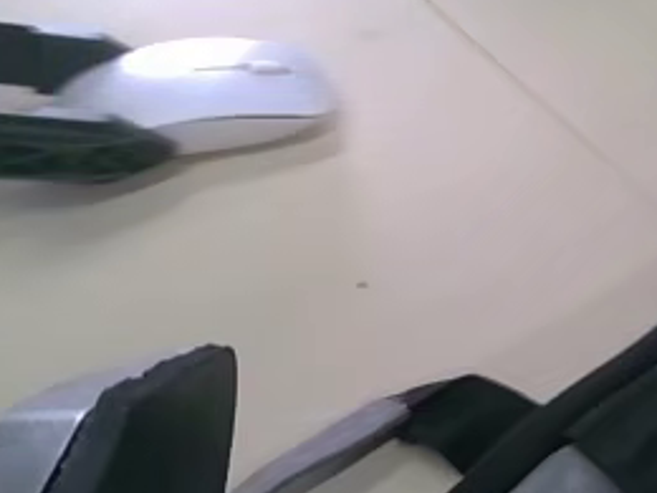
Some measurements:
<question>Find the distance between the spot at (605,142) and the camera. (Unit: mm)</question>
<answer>I'd say 411 mm.</answer>
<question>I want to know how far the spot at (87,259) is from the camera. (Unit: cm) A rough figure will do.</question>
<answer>Looks like 38 cm.</answer>
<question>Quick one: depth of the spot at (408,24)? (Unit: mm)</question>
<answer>That's 477 mm.</answer>
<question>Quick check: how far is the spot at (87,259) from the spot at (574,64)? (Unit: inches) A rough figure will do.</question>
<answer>9 in or so.</answer>
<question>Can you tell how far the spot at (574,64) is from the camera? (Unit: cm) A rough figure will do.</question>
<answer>It's roughly 45 cm from the lens.</answer>
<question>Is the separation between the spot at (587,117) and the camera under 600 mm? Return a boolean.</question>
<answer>True</answer>
